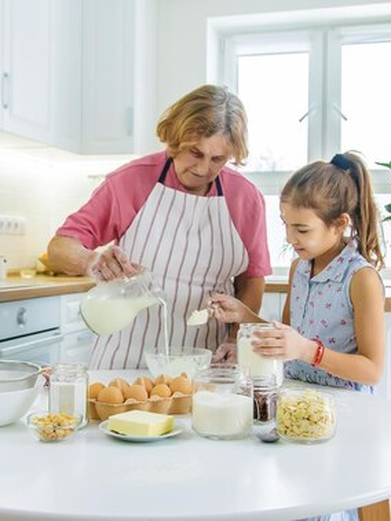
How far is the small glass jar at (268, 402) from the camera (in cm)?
117.0
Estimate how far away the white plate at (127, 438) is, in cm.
106.3
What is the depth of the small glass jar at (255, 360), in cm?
129.8
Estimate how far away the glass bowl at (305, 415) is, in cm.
107.2
